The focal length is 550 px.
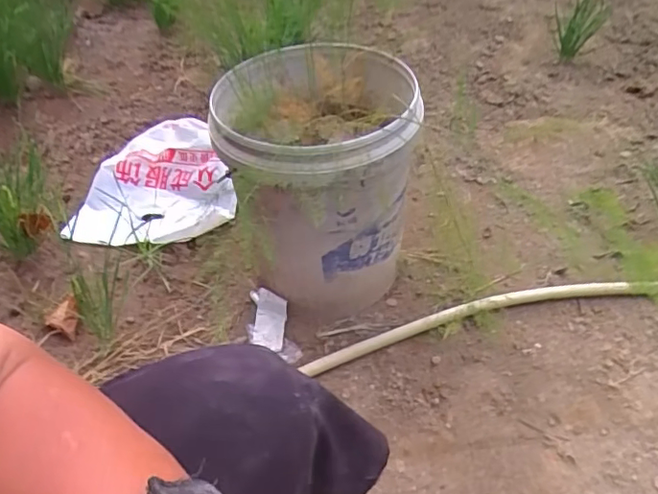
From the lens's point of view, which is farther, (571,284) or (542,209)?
(542,209)

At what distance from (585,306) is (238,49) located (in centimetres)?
98.0

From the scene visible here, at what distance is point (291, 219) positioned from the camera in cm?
78.5

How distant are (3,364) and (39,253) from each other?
0.95m

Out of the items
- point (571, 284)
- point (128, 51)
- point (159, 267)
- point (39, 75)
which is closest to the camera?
point (571, 284)

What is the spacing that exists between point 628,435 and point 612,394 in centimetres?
6.2

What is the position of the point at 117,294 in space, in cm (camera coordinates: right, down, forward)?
(-39.8, 9.0, 102.4)

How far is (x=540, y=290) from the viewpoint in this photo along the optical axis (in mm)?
936

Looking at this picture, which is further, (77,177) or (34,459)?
(77,177)

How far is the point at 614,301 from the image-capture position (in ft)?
3.00

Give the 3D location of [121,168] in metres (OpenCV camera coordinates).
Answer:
(-0.469, -0.178, 1.233)

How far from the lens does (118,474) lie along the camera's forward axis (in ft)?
0.76

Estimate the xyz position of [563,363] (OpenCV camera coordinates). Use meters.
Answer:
(0.364, 0.180, 0.853)

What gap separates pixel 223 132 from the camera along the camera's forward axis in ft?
2.53

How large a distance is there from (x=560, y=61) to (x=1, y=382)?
143.2cm

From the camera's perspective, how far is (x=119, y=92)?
1.66 meters

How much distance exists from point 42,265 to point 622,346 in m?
1.07

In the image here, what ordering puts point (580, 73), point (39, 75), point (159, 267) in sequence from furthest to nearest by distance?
point (39, 75), point (580, 73), point (159, 267)

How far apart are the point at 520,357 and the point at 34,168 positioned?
1.08 m

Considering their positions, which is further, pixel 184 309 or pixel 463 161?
pixel 463 161

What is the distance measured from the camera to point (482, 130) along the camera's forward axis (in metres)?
1.27

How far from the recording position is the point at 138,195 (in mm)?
1198

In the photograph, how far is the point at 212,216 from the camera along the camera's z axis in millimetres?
1125
